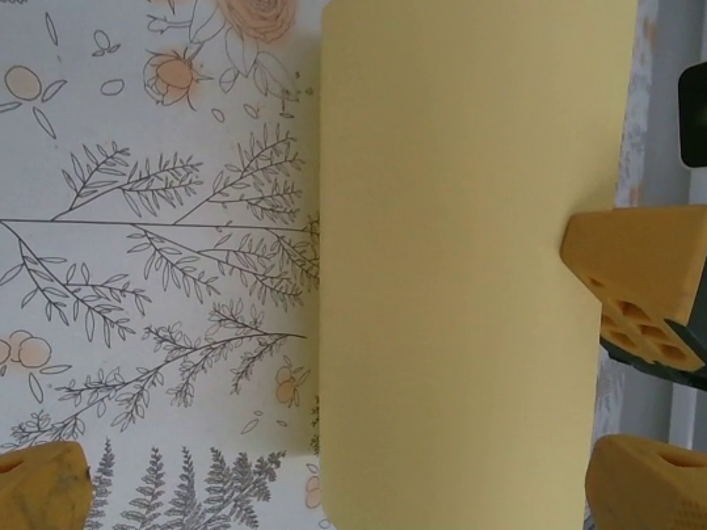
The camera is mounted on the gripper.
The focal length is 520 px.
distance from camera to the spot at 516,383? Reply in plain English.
The camera is 16.3cm from the spot at 516,383.

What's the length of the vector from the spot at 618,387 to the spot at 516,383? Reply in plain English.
Roughly 57.2cm.

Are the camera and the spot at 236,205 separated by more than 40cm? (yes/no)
No.

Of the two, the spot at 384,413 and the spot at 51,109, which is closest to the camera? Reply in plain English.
The spot at 51,109 is closest.

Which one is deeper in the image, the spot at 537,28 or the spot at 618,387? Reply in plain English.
I think the spot at 618,387.

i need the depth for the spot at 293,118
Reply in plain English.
About 21.8cm.

